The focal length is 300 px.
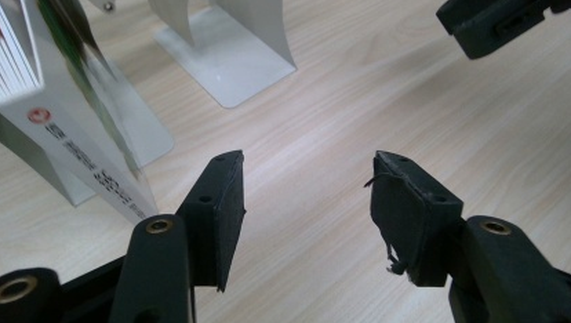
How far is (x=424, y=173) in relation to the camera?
88 millimetres

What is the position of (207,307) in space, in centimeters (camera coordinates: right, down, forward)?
(-4.8, 9.0, 18.4)

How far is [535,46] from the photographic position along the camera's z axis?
336 millimetres

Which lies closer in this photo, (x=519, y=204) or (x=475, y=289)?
(x=475, y=289)

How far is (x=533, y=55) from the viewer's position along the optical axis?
32.7cm

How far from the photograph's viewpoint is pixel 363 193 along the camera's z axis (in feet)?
0.76

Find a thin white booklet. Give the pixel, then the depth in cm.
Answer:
(82, 144), 12.7 cm

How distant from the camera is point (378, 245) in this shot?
21.1 centimetres

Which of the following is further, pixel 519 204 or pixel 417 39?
pixel 417 39

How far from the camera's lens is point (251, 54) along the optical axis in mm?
302

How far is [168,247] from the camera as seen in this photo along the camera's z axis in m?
0.06

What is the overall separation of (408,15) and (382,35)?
55 mm

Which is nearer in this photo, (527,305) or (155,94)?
(527,305)

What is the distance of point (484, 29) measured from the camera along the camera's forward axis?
17.8 cm

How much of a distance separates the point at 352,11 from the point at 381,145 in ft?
0.62

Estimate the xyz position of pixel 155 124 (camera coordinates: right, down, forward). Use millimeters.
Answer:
(-110, -31, 251)

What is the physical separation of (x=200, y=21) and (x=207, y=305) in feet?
0.93

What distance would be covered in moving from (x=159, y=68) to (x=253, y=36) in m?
0.10
